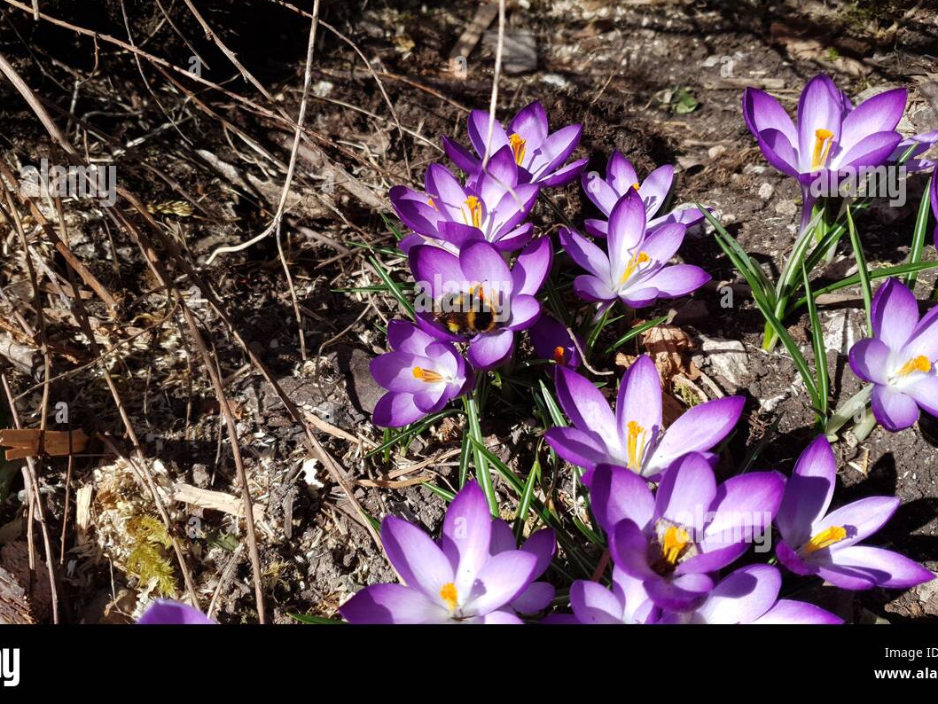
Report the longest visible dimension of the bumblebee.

2.1 centimeters

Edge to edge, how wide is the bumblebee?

1.4 centimeters

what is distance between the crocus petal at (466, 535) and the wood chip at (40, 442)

14.5 centimeters

